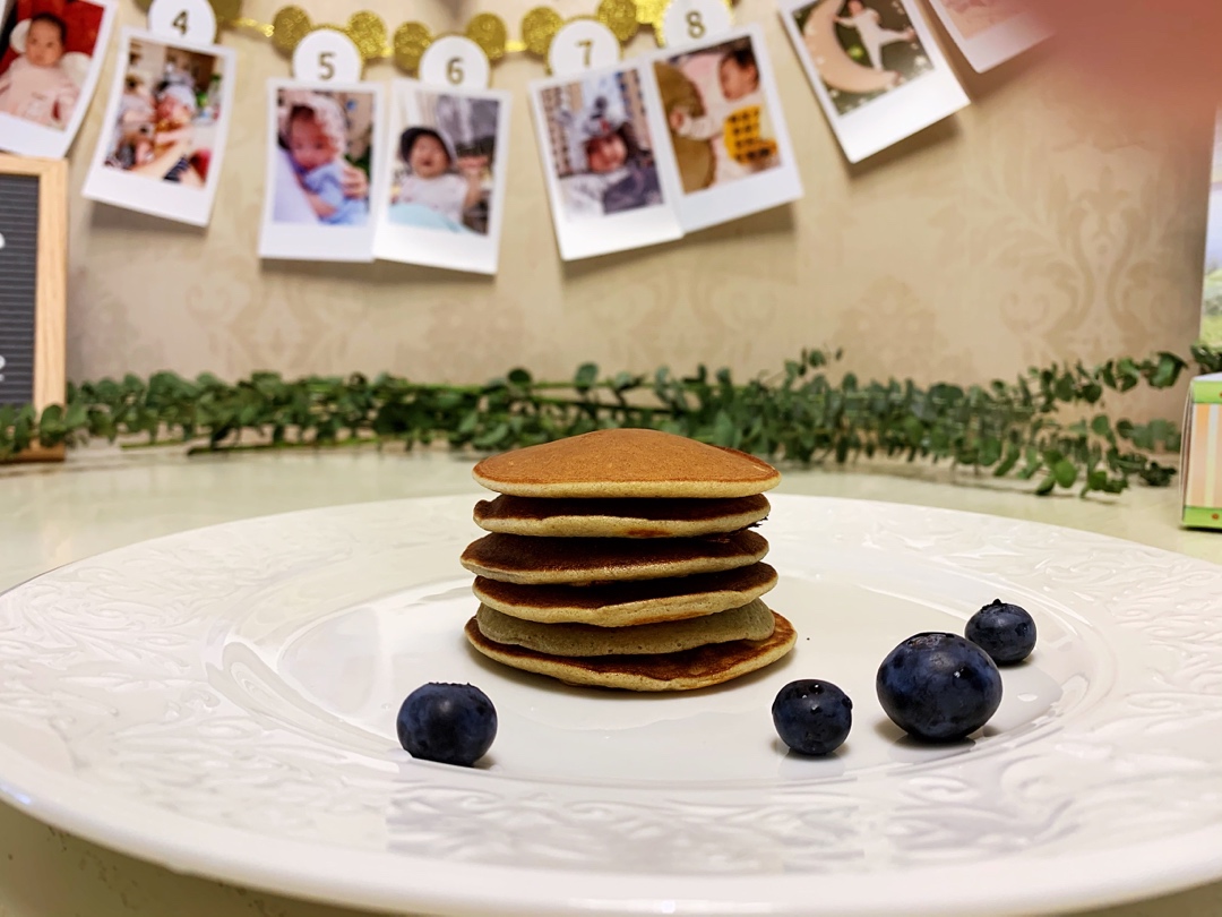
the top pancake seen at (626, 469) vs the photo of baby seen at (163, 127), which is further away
The photo of baby, it's more distant.
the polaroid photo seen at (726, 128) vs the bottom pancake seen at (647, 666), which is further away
The polaroid photo, it's more distant.
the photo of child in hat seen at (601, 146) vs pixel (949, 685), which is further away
The photo of child in hat seen at (601, 146), it's more distant.
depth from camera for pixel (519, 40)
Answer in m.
Around 0.648m.
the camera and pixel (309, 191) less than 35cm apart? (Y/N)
N
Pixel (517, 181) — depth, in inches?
It's roughly 25.8in from the lens.
